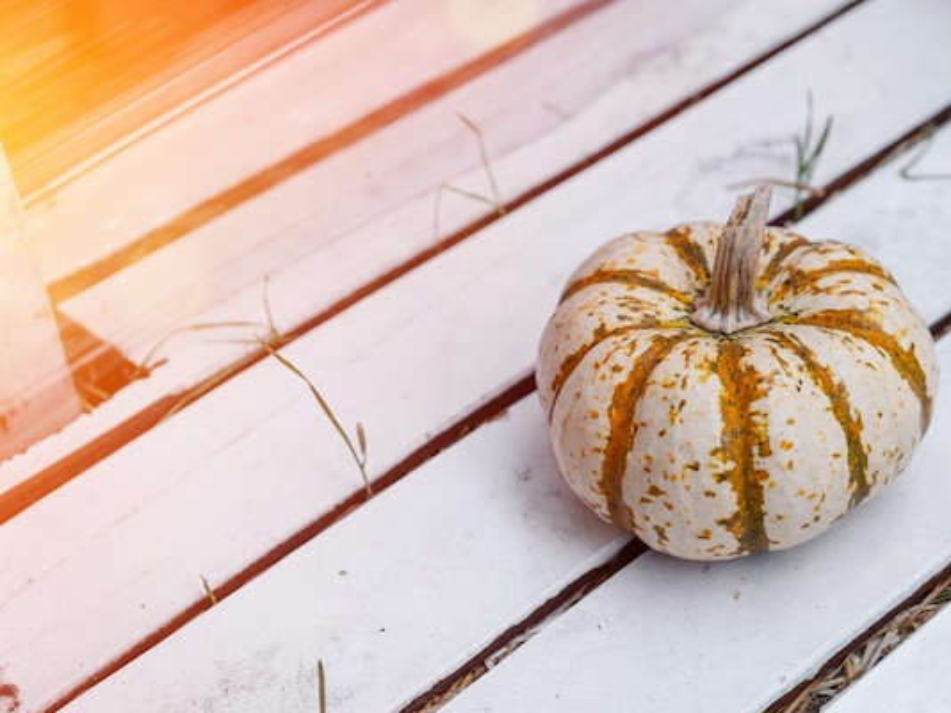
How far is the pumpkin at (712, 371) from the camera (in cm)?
52.3
